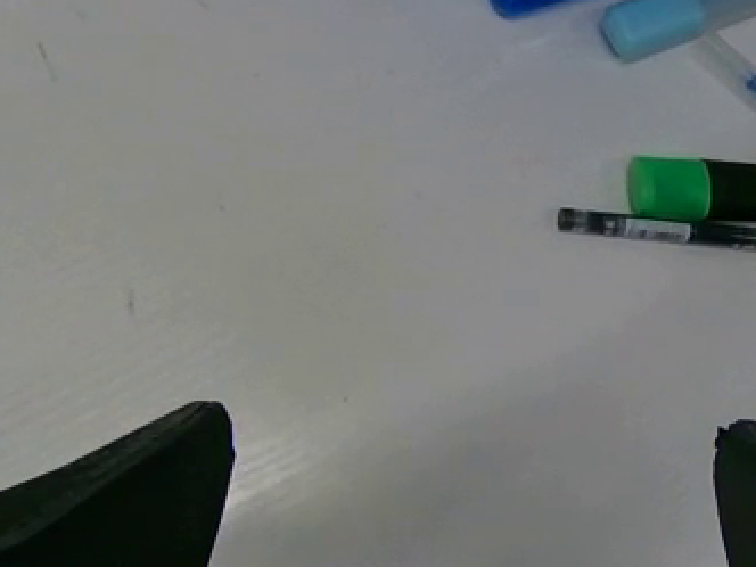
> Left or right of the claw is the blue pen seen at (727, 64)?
Right.
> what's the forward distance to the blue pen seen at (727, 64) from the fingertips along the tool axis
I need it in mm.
286 millimeters.
